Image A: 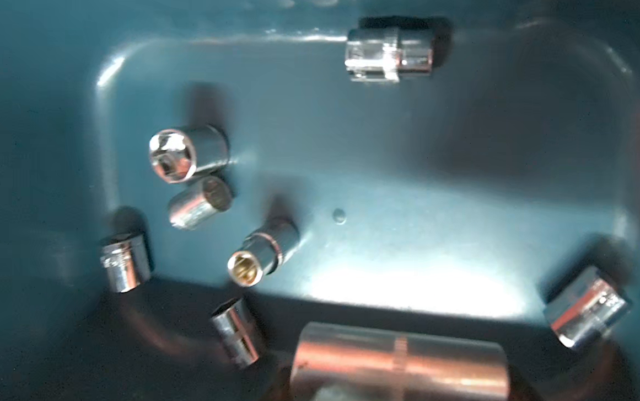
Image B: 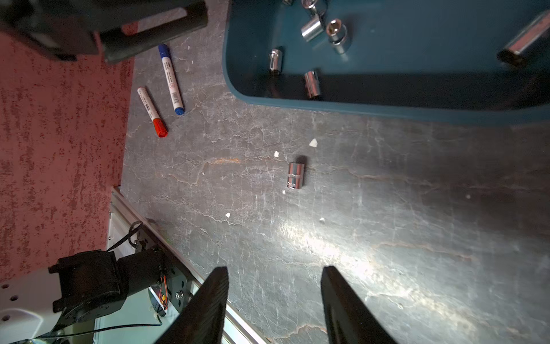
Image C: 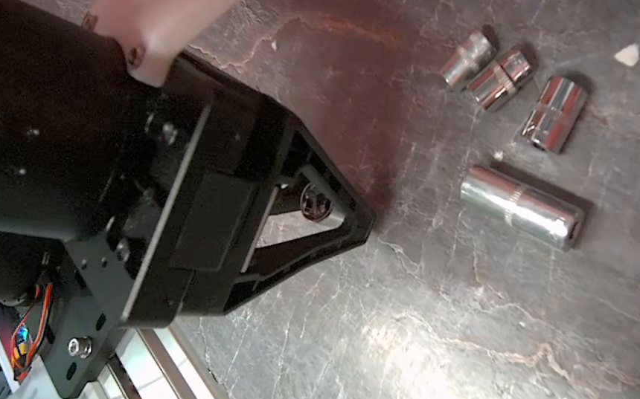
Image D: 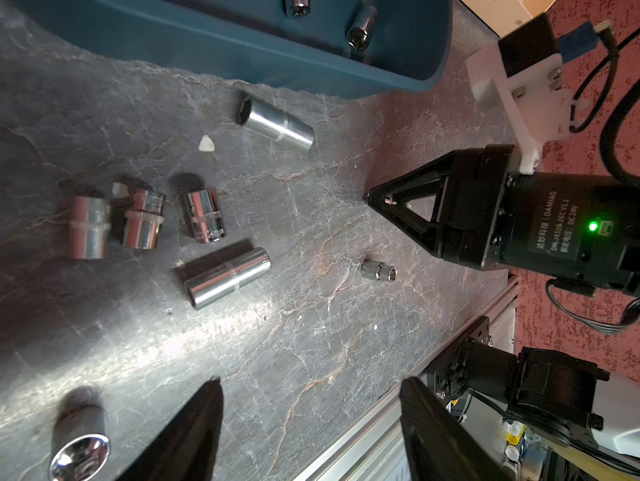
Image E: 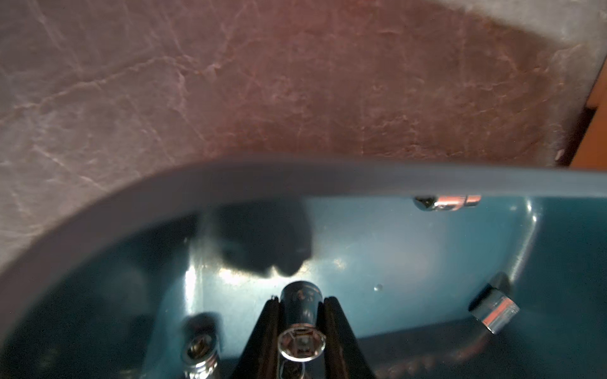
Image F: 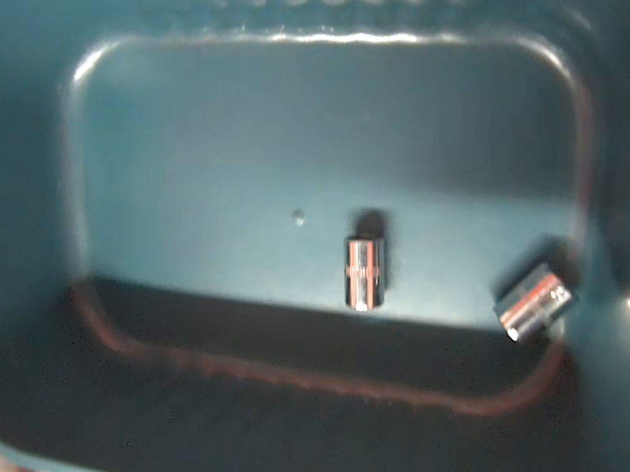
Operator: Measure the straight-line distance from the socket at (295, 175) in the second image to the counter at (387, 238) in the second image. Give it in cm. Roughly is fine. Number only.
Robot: 10
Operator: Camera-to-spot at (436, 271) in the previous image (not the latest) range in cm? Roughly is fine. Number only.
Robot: 14
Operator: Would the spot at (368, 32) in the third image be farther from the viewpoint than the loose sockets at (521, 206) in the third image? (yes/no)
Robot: Yes
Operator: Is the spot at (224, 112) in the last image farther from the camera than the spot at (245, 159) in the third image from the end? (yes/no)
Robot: Yes
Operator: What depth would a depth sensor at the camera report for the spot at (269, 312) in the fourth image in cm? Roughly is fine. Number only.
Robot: 19
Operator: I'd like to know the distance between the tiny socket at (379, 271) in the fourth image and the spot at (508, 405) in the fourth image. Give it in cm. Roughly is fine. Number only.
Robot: 25
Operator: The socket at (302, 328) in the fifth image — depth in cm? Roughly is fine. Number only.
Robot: 8
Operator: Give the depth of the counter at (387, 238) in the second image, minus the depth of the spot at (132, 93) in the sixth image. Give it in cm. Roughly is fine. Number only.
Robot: -4
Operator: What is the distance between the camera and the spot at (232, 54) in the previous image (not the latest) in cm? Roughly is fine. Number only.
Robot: 8
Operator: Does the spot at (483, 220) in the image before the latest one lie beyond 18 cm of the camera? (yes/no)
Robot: No
